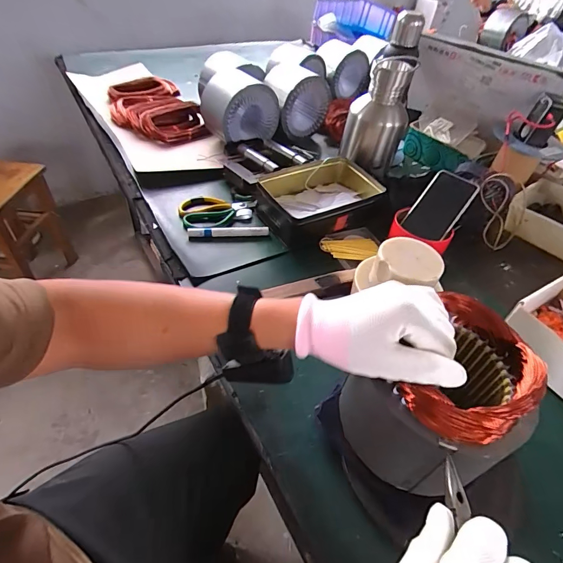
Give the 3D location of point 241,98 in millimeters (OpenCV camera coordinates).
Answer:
(-87, -403, 822)

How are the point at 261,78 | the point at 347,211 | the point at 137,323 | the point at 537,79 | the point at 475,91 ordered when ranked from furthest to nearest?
1. the point at 261,78
2. the point at 475,91
3. the point at 537,79
4. the point at 347,211
5. the point at 137,323

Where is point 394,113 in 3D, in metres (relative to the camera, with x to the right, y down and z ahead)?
(0.227, -0.339, 0.753)

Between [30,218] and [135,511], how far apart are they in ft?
5.258

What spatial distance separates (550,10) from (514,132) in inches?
60.83

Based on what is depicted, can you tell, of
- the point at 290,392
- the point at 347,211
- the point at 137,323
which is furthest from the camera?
the point at 347,211

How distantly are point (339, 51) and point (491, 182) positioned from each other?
0.713 m

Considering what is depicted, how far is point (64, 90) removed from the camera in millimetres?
1880

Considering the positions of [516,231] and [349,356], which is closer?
[349,356]

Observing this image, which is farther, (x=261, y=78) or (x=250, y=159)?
(x=261, y=78)

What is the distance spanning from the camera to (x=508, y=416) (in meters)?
0.285

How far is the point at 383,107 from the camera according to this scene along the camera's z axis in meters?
0.752

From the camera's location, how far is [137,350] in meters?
0.357

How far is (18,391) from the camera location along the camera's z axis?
1.247 metres

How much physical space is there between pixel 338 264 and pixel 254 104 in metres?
0.472

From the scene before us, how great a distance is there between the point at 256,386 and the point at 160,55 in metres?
1.452

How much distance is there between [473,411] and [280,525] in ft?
3.069

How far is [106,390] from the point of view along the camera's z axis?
1270mm

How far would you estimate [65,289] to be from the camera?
13.94 inches

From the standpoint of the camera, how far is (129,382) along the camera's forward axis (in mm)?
1289

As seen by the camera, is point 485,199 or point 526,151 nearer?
point 485,199

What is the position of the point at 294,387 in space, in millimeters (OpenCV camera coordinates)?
(16, 137, 483)

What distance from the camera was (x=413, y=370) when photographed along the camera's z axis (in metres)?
0.284
